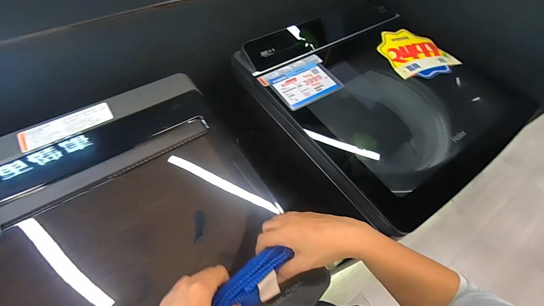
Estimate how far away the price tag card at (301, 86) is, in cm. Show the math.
Opposite edges: (281, 98), (331, 75)
Real size ≈ 13.2 cm
Size in the image = √((331 - 281)² + (98 - 75)²) = 55 px
Focal length ≈ 240 px
Distance from the camera = focal length · real size / size in the image = 240 · 13.2 / 55 = 57.6 cm
